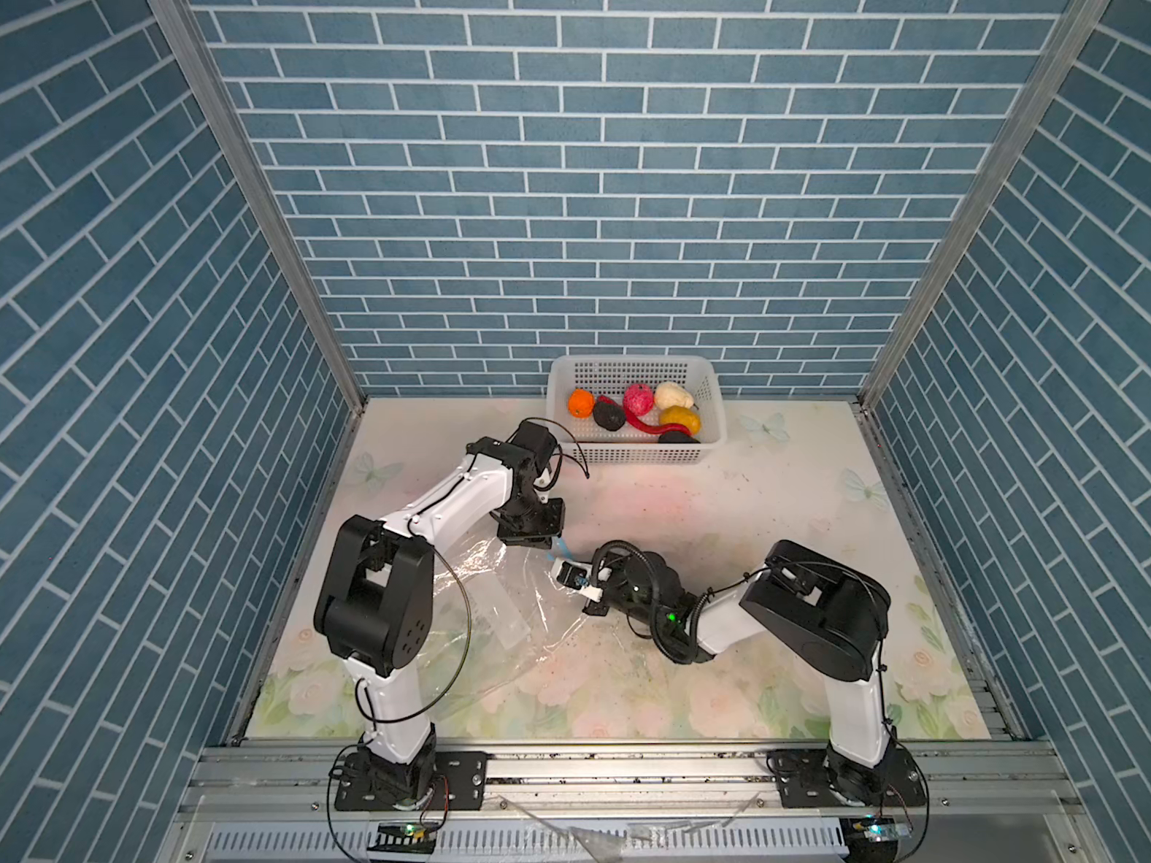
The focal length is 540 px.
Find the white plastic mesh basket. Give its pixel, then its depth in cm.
(580, 439), 116.3 cm
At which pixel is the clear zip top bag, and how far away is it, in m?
(504, 608), 0.910 m
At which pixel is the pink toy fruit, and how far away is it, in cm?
(638, 398), 115.8 cm
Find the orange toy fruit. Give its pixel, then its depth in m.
(580, 403), 1.160 m
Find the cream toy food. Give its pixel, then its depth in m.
(668, 394), 1.163 m
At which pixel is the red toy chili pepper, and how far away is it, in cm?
(652, 429), 114.9 cm
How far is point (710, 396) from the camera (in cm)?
112.1
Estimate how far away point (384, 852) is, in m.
0.722
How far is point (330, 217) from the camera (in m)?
0.939
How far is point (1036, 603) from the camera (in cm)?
80.7
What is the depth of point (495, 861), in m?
0.696
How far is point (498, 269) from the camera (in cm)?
102.4
